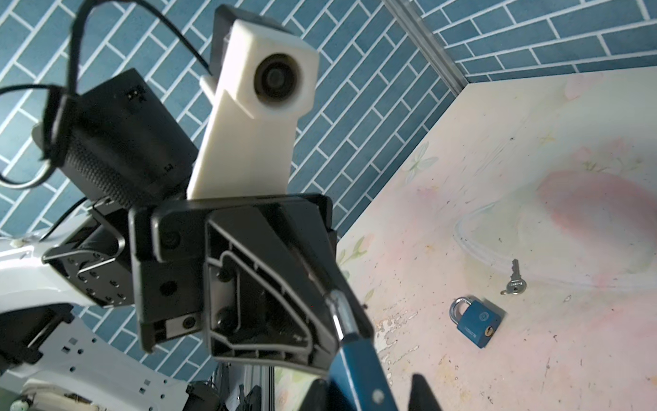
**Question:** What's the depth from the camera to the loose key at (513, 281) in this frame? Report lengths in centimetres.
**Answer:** 33.4 centimetres from the camera.

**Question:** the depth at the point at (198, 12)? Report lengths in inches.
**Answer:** Depth: 25.8 inches.

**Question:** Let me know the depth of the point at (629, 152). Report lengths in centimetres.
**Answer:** The point at (629, 152) sits about 31.1 centimetres away.

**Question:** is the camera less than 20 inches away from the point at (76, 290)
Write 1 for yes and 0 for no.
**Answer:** 1

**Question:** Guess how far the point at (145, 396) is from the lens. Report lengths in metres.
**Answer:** The point at (145, 396) sits about 0.447 metres away.

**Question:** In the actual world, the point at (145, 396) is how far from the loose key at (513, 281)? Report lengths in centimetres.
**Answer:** They're about 48.2 centimetres apart.

